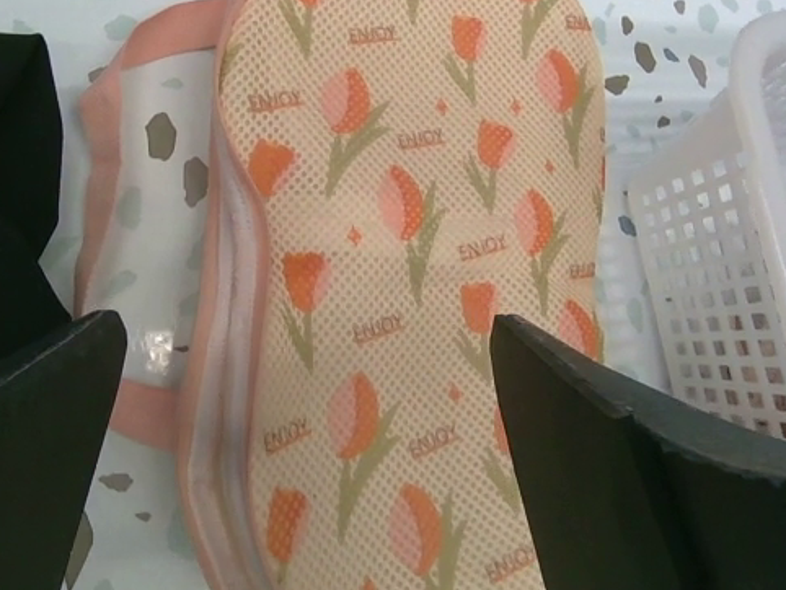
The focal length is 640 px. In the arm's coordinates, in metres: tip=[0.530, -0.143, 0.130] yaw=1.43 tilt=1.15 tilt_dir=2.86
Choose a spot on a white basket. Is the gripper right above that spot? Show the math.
White basket: at (767, 155)
Spot straight below the gripper: (251, 349)
Error right in the picture ~ 0.171 m
Error up in the picture ~ 0.069 m
Picture right, in the arm's axes = (cos(yaw), sin(yaw)) = (cos(1.43), sin(1.43)) = (0.140, 0.990)
Picture up, in the arm's axes = (-sin(yaw), cos(yaw)) = (-0.990, 0.140)
Move = error right * picture right + error up * picture up = 0.171 * (0.140, 0.990) + 0.069 * (-0.990, 0.140) = (-0.044, 0.179) m
Target = tip + move = (0.530, -0.143) + (-0.044, 0.179) = (0.486, 0.036) m
Length of the move = sqrt((-0.044)**2 + 0.179**2) = 0.184 m
Lined up (within 0.02 m)? 0.184 >= 0.02, so no
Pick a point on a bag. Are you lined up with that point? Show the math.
Bag: at (405, 176)
Spot straight below the gripper: (251, 349)
Error right in the picture ~ 0.062 m
Error up in the picture ~ 0.071 m
Picture right, in the arm's axes = (cos(yaw), sin(yaw)) = (cos(1.43), sin(1.43)) = (0.140, 0.990)
Picture up, in the arm's axes = (-sin(yaw), cos(yaw)) = (-0.990, 0.140)
Move = error right * picture right + error up * picture up = 0.062 * (0.140, 0.990) + 0.071 * (-0.990, 0.140) = (-0.062, 0.071) m
Target = tip + move = (0.530, -0.143) + (-0.062, 0.071) = (0.468, -0.072) m
Length of the move = sqrt((-0.062)**2 + 0.071**2) = 0.094 m
Lined up (within 0.02 m)? 0.094 >= 0.02, so no
